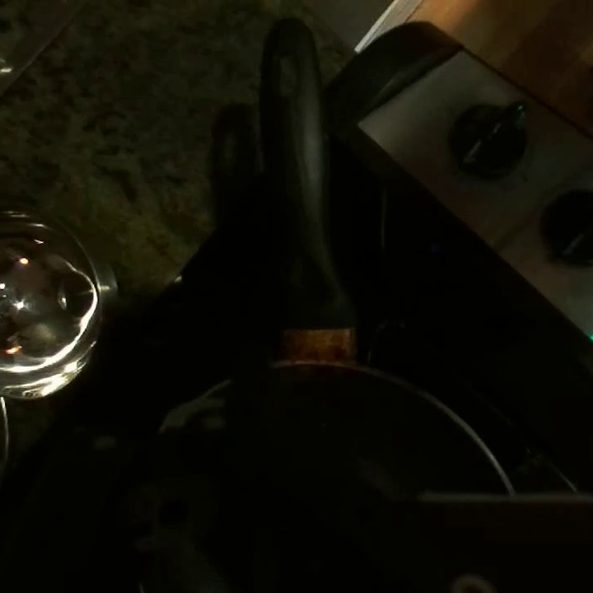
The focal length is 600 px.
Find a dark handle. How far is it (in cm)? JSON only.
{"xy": [292, 126], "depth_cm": 26.7}
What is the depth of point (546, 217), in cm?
36.1
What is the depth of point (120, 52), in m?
0.409
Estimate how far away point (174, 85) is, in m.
0.401
